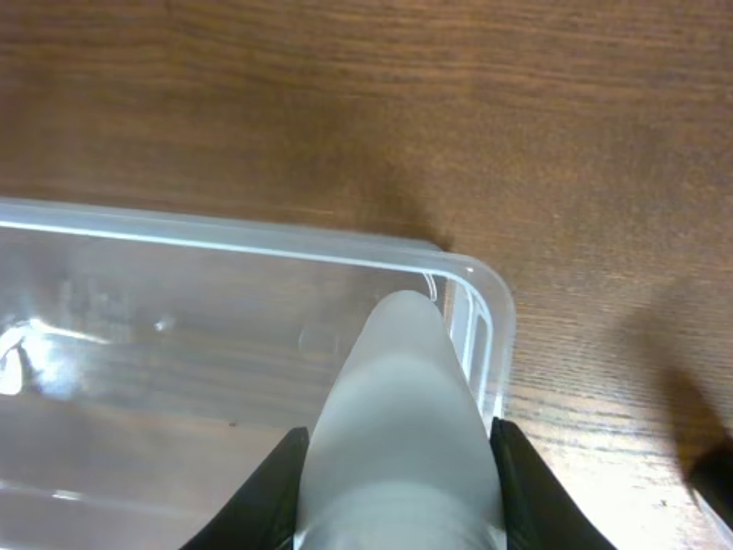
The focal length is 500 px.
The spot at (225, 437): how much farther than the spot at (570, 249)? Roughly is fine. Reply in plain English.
The spot at (225, 437) sits 4 cm further back.
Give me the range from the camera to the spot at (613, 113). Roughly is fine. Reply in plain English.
The camera is 22 cm from the spot at (613, 113).
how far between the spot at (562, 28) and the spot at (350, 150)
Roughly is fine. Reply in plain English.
Straight line: 11 cm.
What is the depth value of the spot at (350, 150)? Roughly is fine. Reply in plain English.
24 cm.
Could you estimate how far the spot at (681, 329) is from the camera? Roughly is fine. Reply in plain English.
I'd say 24 cm.
